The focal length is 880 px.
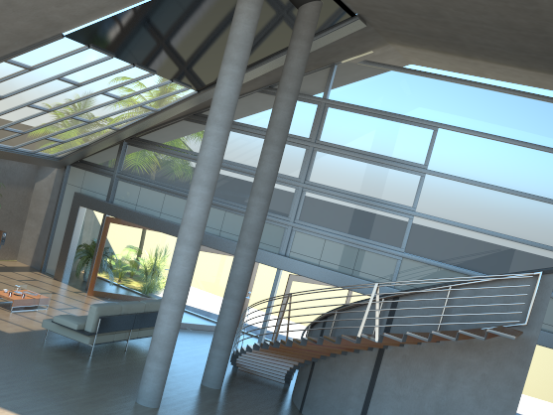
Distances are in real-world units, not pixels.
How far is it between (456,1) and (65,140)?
33.2 feet

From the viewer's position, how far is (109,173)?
70.6 feet

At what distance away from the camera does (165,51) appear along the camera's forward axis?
15.9 m

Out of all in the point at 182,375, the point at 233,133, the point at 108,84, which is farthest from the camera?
the point at 233,133

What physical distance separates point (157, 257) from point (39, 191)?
12.5 ft

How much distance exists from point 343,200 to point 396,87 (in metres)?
2.57

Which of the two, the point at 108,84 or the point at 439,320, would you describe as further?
the point at 108,84

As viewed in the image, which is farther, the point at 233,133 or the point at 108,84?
the point at 233,133

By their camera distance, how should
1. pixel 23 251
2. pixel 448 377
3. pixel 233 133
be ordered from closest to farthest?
pixel 448 377 → pixel 233 133 → pixel 23 251

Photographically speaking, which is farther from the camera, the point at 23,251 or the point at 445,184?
the point at 23,251

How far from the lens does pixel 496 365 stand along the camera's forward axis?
12.7 m

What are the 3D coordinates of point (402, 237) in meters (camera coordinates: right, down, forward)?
(2.59, 0.63, 18.51)

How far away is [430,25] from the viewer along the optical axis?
15.9 m

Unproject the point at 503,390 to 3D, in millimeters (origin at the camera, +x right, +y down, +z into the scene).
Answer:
(3200, 2595, 12684)

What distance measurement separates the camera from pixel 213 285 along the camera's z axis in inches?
803

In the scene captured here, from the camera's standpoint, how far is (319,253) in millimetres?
19031

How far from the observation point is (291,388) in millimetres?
16999

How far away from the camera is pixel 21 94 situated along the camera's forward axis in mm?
16437

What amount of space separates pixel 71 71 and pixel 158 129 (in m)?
5.28

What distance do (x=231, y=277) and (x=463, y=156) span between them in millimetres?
5824

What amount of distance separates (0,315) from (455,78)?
10.2 metres

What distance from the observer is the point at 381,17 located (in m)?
16.2

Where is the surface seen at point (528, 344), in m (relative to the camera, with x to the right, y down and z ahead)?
(3.51, 1.92, 12.61)
